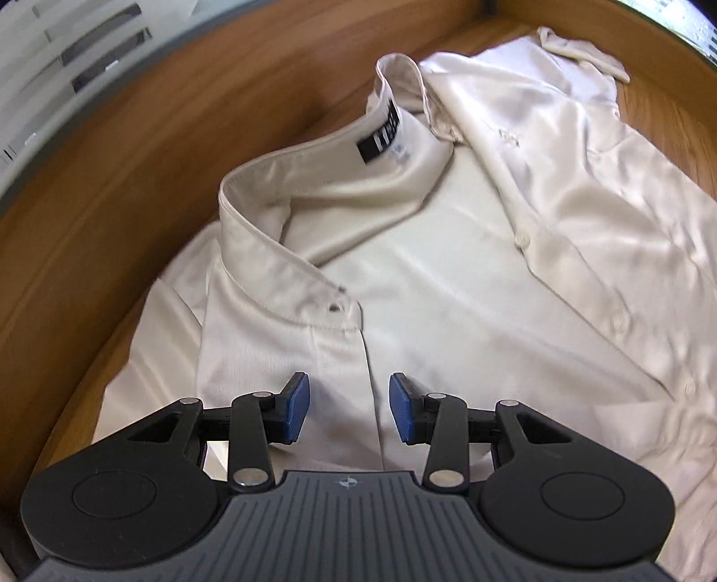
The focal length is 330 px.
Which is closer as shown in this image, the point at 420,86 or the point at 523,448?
the point at 523,448

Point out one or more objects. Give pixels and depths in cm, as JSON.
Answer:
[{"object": "raised wooden ledge", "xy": [135, 148], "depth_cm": 16.9}]

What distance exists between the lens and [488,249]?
20.5 cm

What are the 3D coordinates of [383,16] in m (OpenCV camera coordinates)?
(0.033, -0.308, 0.264)

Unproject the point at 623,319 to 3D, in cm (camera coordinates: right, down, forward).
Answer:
(17.9, 1.1, 17.0)

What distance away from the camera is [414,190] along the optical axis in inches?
8.66

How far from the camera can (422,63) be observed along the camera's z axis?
0.297 meters

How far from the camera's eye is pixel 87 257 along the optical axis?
17.9cm

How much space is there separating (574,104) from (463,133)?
163 millimetres

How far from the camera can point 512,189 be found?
0.665ft

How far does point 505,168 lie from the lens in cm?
21.0

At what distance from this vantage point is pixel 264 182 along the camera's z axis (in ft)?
0.670

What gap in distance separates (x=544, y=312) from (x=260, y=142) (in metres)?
0.251

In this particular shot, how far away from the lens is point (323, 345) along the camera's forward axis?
178mm

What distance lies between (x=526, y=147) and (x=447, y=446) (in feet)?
0.862

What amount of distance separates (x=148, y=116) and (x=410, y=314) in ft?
0.690

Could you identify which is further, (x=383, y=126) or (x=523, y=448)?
(x=383, y=126)

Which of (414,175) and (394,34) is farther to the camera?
(394,34)
